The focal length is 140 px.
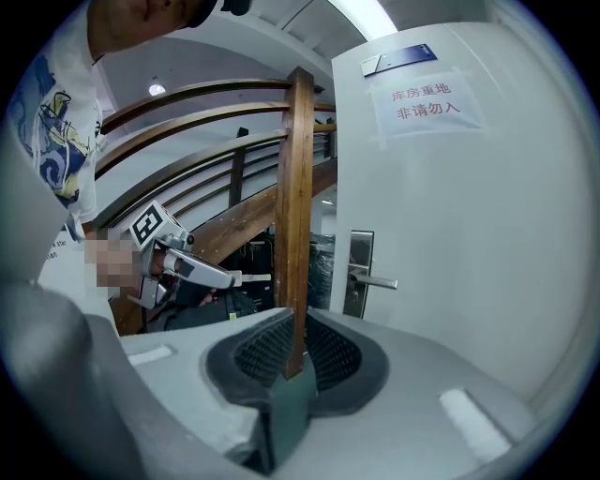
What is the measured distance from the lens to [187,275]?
0.523 ft

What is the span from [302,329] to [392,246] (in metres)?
0.80

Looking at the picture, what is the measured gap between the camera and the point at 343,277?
44.8 centimetres

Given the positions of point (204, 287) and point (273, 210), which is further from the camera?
point (273, 210)

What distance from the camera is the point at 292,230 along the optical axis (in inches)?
28.58

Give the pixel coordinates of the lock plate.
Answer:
(357, 272)

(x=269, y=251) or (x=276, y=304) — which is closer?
(x=276, y=304)

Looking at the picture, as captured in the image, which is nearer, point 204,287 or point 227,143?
point 204,287

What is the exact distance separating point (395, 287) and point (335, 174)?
111.2 cm

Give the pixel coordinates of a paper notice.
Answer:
[423, 98]

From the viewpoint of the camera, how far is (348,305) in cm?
42.7

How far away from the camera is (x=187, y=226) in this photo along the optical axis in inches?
58.93

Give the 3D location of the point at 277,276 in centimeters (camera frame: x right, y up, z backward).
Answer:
(-14.2, -22.1, -82.1)

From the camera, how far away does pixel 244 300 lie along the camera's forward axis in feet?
2.69

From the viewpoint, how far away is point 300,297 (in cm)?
80.5

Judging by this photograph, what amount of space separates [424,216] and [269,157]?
7.806ft

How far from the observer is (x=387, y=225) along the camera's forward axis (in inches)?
13.76

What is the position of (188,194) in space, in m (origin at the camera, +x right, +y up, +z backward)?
(-1.399, 0.558, -1.457)

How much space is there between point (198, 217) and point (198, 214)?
0.04 metres
